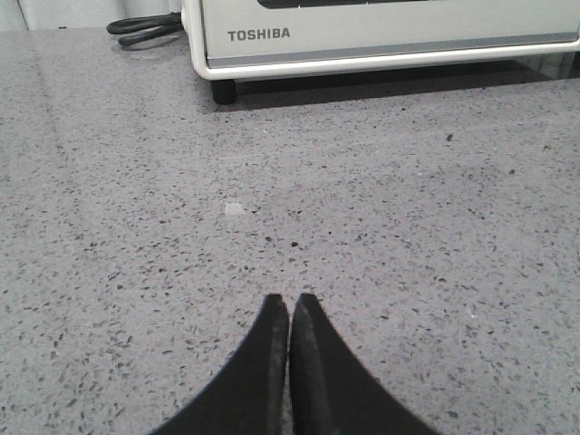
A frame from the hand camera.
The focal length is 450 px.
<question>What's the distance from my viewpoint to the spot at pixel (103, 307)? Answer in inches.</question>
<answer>7.0 in</answer>
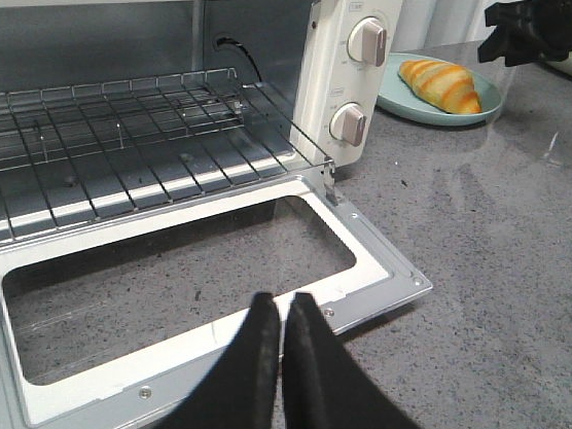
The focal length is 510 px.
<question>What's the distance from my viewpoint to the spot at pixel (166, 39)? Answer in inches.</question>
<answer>19.4 in</answer>
